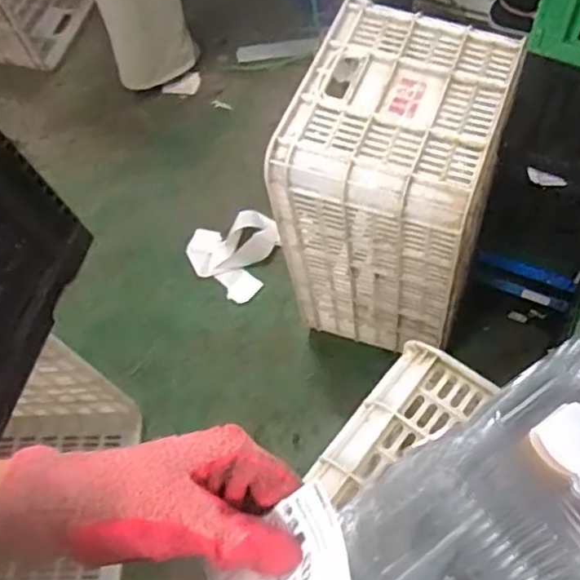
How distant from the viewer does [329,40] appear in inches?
42.14

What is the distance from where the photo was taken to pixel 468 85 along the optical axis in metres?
1.008

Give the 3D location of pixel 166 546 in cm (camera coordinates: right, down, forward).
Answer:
(-4.9, 10.5, 26.2)

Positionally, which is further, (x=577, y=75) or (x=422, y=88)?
(x=422, y=88)

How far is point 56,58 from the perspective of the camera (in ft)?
7.284

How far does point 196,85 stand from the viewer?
78.07 inches

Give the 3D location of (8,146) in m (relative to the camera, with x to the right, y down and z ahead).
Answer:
(-0.303, -0.155, 0.768)

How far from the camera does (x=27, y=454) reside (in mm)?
296

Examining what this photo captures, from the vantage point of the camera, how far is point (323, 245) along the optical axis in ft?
3.710

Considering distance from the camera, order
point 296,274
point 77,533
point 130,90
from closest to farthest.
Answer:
point 77,533 < point 296,274 < point 130,90

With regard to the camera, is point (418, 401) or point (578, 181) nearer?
point (418, 401)

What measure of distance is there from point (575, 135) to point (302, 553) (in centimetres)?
90.3

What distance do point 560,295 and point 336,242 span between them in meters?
0.542

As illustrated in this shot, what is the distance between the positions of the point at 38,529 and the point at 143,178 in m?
1.631

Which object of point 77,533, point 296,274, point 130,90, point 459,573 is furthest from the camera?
point 130,90

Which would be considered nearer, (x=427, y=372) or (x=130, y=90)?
(x=427, y=372)

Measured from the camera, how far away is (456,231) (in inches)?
36.75

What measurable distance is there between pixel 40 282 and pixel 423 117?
59.7 cm

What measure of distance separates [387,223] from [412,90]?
0.227 metres

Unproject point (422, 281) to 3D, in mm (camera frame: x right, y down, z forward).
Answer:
(237, -16, 1099)

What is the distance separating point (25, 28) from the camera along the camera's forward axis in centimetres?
220.5

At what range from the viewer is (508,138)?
0.997 meters

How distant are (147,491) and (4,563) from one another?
7.9 cm
